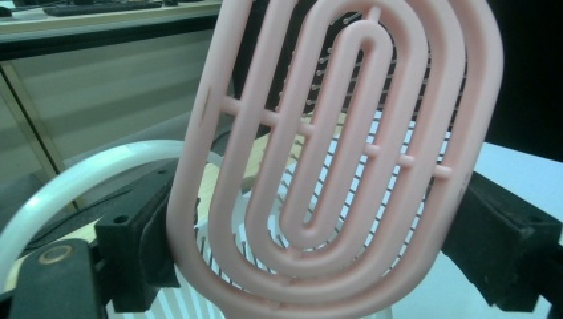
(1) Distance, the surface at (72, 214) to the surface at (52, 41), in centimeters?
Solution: 81.2 cm.
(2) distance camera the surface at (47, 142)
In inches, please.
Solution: 41.3 in.
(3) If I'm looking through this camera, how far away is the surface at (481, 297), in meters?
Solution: 0.197 m.
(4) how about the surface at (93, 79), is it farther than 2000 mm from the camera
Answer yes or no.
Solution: No.
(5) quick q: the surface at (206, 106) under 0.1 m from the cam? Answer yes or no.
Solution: Yes.
